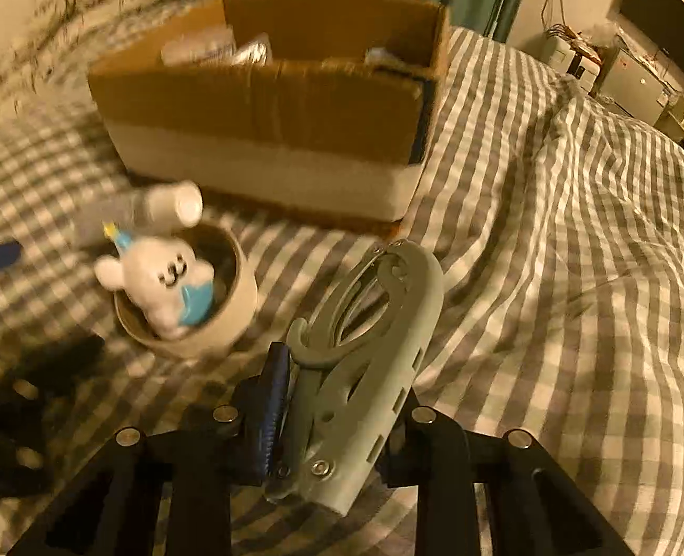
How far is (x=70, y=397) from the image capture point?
124mm

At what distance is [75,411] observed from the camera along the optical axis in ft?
0.40

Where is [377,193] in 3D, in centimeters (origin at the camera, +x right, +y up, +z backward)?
(1.9, 4.4, -16.5)

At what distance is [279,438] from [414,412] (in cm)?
3.8

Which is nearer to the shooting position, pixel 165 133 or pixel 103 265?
pixel 103 265

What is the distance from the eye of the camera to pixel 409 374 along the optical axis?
0.272 feet

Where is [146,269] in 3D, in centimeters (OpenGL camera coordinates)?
(-9.5, 0.4, -13.9)

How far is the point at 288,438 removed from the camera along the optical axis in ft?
0.27

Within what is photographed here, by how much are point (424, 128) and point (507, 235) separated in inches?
3.64

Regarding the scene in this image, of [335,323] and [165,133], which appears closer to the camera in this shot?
[335,323]

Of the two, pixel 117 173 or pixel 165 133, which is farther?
pixel 117 173

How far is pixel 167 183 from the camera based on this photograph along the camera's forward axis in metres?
0.20

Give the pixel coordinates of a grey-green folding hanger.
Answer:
(375,337)

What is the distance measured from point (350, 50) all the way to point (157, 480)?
0.33 metres

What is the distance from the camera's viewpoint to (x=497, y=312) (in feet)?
0.49

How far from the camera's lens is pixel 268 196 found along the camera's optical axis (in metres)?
0.19

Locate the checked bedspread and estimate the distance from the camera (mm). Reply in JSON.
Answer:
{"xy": [587, 257], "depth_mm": 176}

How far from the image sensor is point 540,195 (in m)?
0.19

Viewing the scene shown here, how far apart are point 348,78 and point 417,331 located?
9.8 centimetres
